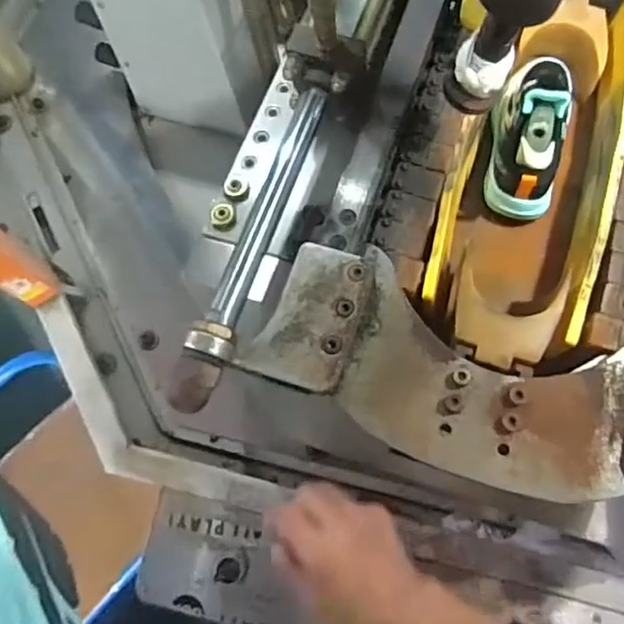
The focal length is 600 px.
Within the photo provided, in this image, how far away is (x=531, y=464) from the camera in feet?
1.44

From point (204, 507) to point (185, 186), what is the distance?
0.42 m

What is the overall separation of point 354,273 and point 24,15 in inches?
30.30

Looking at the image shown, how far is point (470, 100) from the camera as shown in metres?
0.46

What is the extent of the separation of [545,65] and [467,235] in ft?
0.70

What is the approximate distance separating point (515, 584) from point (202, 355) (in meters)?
0.38

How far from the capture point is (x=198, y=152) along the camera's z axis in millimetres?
832

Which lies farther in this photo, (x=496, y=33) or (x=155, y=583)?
(x=155, y=583)

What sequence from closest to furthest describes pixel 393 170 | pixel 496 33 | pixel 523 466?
pixel 496 33 < pixel 523 466 < pixel 393 170

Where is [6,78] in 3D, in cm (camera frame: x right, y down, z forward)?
(-42.3, -32.9, 86.6)

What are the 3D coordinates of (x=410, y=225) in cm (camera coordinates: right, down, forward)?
(9.0, -7.9, 53.8)

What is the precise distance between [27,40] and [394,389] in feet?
2.75

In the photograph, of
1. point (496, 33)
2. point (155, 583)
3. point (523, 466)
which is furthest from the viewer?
point (155, 583)

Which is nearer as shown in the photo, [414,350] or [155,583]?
[414,350]

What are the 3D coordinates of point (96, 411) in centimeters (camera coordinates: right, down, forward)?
(-22.0, 9.9, 67.9)

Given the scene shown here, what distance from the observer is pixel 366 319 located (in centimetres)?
48.0

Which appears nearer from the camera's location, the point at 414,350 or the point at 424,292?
the point at 414,350

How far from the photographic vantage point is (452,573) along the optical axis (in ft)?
1.97

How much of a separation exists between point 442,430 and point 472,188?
0.915ft

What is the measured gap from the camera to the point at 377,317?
1.594 ft

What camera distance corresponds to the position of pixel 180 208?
2.769 ft

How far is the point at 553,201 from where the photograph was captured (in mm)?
618

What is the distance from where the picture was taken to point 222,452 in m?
0.73
